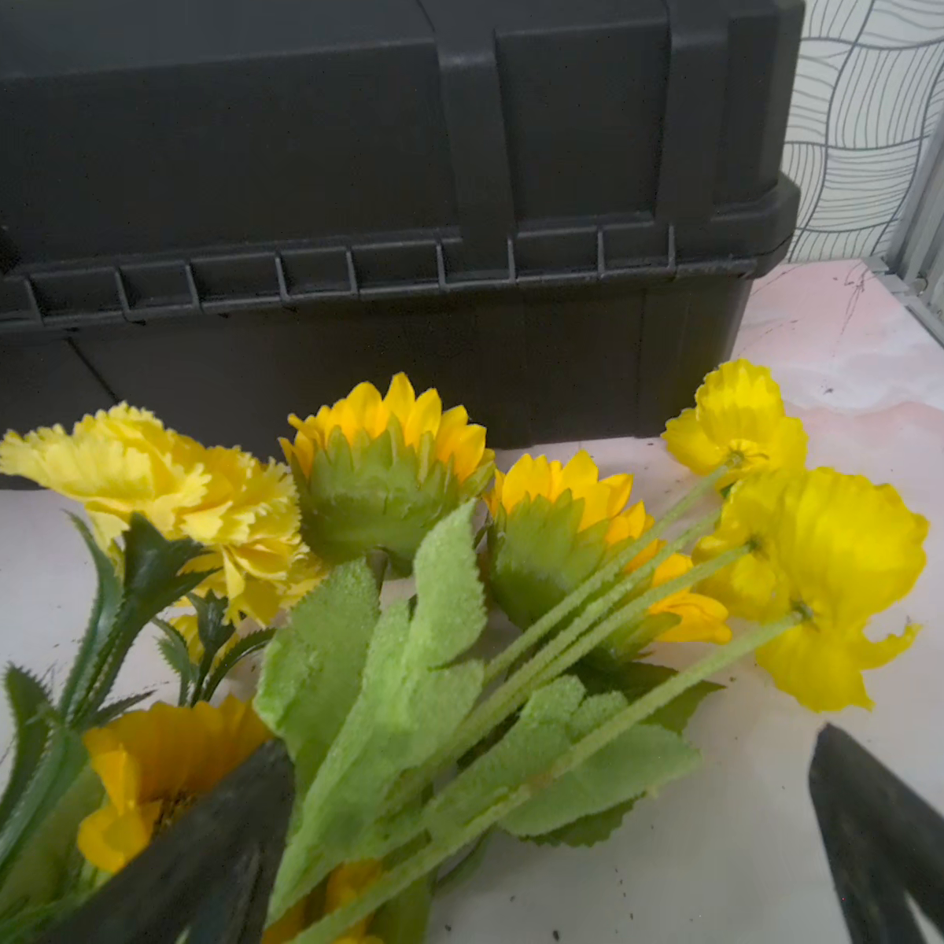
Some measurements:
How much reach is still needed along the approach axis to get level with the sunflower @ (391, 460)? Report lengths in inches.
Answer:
3.9 inches.
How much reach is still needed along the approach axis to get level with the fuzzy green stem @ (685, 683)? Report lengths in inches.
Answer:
1.3 inches.
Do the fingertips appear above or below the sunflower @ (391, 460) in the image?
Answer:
Below.
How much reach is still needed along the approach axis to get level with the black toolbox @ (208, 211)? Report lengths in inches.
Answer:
5.4 inches.
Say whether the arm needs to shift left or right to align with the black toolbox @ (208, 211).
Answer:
Left.
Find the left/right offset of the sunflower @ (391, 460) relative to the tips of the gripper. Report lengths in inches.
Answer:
Left: 2.1 inches.
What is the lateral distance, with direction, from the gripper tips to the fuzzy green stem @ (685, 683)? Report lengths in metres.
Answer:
Right: 0.035 metres.
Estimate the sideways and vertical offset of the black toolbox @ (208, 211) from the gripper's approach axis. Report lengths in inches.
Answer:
Left: 4.7 inches; up: 3.1 inches.
